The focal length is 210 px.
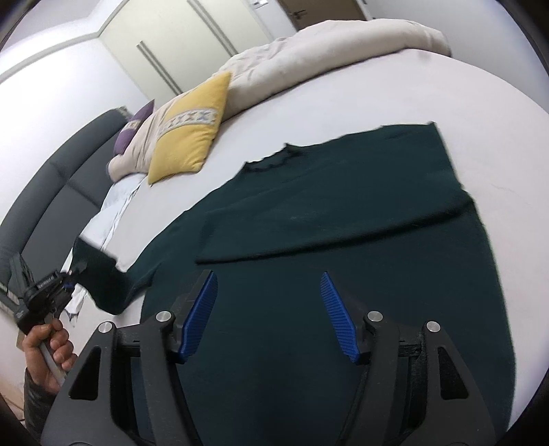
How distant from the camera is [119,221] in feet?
2.764

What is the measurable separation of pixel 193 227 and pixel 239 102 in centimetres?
58.7

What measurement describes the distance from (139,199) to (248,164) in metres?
0.687

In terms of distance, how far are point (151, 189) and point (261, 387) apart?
2.810ft

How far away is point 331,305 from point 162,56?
2.611m

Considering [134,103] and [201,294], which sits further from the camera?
[134,103]

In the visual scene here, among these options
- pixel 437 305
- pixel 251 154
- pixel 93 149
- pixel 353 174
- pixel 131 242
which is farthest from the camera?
pixel 93 149

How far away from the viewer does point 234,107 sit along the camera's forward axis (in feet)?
2.438

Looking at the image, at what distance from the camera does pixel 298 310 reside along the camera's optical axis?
0.180 m

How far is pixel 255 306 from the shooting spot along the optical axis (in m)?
0.207

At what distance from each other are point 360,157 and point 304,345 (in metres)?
0.241

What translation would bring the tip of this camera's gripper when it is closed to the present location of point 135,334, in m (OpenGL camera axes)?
(-0.056, -0.011, 0.063)

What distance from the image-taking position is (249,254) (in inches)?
10.19

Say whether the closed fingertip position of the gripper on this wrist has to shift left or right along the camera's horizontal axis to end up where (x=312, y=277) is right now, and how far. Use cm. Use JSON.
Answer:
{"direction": "right", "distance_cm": 4.4}

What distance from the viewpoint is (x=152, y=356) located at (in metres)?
0.053

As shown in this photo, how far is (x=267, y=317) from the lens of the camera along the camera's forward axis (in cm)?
19.2

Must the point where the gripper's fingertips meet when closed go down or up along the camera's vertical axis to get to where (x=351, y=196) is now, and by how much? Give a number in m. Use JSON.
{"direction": "up", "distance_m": 0.064}

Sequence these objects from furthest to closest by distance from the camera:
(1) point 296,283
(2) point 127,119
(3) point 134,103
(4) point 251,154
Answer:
(3) point 134,103 > (2) point 127,119 > (4) point 251,154 > (1) point 296,283

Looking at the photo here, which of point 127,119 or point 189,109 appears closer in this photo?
point 189,109

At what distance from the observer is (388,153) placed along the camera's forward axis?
240mm

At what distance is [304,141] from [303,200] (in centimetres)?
17.3

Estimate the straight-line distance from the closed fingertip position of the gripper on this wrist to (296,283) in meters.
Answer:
0.083

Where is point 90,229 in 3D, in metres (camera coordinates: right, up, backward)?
(-0.946, -0.047, -0.846)

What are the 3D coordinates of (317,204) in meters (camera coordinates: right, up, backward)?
(0.061, 0.019, -0.250)

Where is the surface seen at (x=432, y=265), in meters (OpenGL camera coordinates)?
(0.142, -0.039, -0.136)

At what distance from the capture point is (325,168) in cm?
28.6

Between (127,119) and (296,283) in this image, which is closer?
(296,283)
